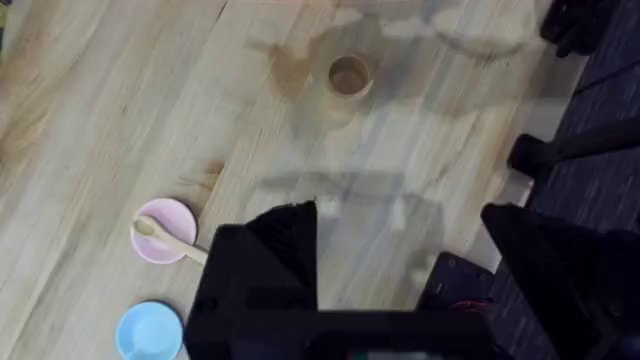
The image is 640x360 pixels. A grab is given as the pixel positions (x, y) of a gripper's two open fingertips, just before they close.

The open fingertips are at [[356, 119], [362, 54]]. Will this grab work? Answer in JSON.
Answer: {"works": true}

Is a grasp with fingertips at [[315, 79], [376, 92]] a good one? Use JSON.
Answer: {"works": true}

